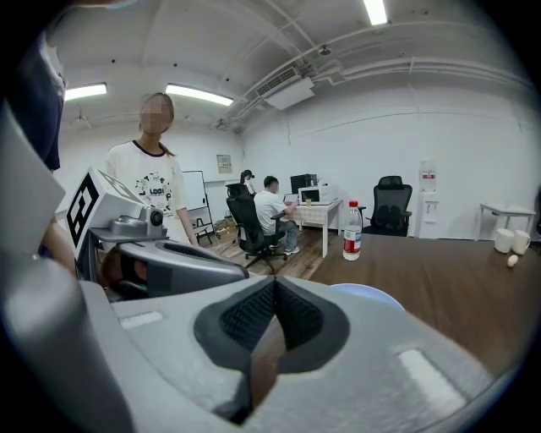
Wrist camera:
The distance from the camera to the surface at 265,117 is 3.23 m.
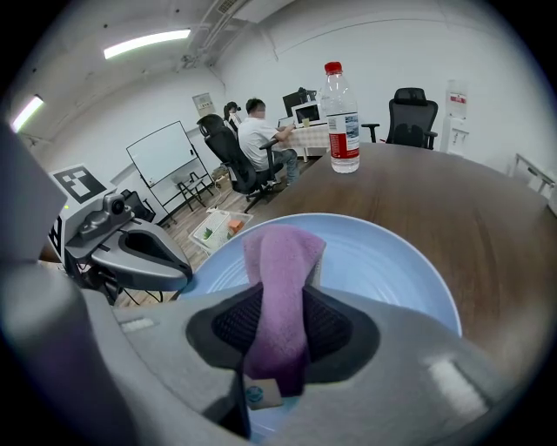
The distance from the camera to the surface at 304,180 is 0.30 m.
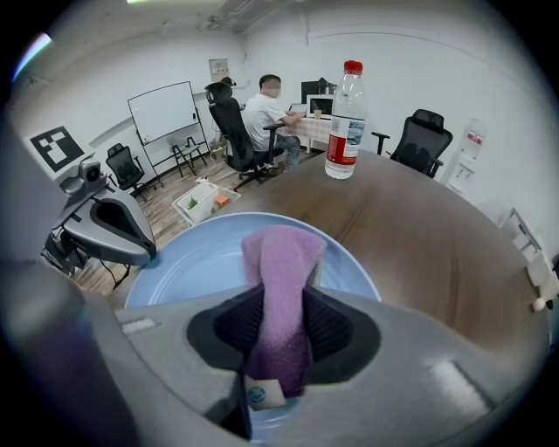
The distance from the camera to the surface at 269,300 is 0.09 m.
